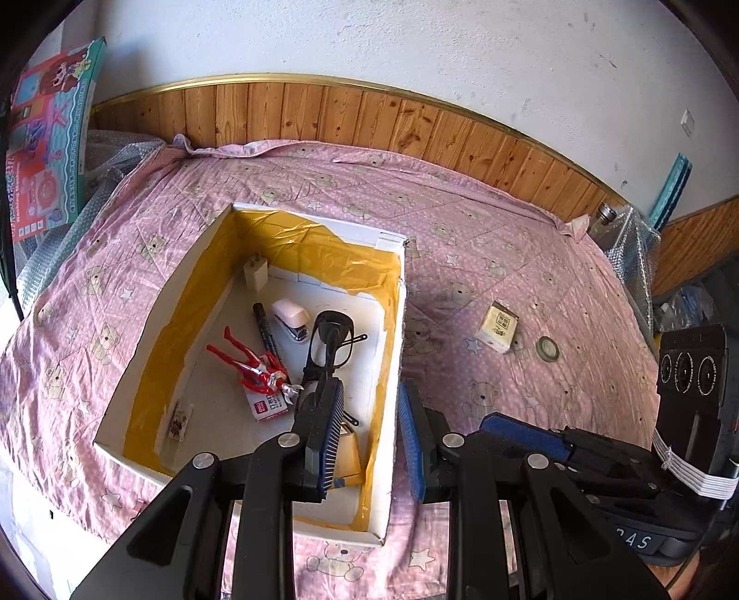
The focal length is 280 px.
(1) In this photo, does the surface at <167, 415> lie less than 10cm from the point the shot was taken from?
Solution: No.
(2) Is the surface at <421, 483> in excess of 3cm from the lens?
Solution: Yes.
(3) Please compare the surface at <386, 228> and the surface at <148, 385> and say which is nearer to the camera. Tell me briefly.
Solution: The surface at <148, 385> is closest.
(4) Quick one: depth of the surface at <438, 228> in cm? Tell me briefly.
Solution: Close to 56.5cm.
(5) Which is nearest the camera out of the surface at <516, 237> and the surface at <440, 94>? Tell me briefly.
Solution: Closer: the surface at <440, 94>
(6) Measure the straight-line distance from the surface at <440, 94> to the surface at <516, 237>. Use cm. Tell me briefly.
Solution: My estimate is 40.3cm.
